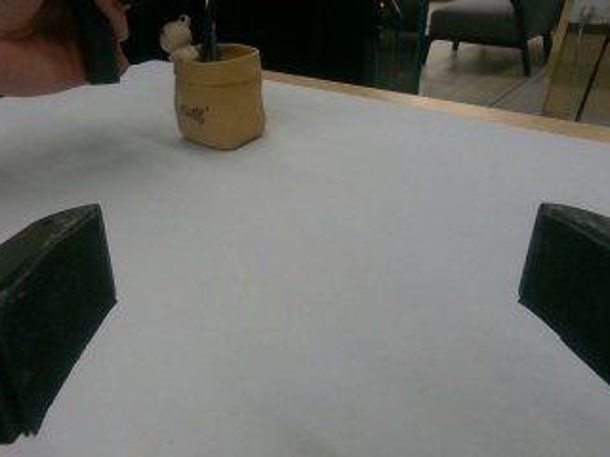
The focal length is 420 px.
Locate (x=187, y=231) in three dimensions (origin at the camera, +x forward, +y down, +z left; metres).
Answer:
(0.266, 0.002, 0.076)

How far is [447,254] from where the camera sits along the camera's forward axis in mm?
238

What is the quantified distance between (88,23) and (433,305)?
0.31 meters

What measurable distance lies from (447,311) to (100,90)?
0.55m

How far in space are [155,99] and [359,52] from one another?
1.27m

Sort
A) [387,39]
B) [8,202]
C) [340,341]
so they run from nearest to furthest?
[340,341] < [8,202] < [387,39]

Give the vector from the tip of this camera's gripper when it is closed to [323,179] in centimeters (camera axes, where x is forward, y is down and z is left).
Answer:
(20.6, -4.4, -1.0)

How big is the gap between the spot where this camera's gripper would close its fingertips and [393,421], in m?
0.08

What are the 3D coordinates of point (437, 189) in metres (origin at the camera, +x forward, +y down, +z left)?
(0.299, -0.028, -0.094)

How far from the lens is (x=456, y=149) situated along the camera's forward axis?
0.35m

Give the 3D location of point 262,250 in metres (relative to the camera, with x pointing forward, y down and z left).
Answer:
(0.248, 0.013, 0.026)

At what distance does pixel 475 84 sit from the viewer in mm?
2955

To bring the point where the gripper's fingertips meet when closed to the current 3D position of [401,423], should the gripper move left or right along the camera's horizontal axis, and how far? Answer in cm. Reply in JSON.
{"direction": "right", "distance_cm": 3.2}

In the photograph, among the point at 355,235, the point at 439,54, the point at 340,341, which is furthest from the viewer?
the point at 439,54

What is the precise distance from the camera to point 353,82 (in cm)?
165.6

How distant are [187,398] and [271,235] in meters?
0.12

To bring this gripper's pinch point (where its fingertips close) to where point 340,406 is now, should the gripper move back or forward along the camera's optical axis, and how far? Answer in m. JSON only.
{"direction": "forward", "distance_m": 0.050}

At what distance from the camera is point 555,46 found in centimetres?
135.3

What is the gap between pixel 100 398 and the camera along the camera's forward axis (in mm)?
168

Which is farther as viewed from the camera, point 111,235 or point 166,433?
point 111,235

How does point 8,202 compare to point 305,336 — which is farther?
point 8,202

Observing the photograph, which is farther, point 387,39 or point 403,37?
point 403,37

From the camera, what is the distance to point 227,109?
0.35 metres

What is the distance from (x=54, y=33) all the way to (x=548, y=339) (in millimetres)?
385

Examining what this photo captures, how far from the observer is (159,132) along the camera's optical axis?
41.5 cm

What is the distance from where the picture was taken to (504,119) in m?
0.46

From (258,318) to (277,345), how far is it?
19 millimetres
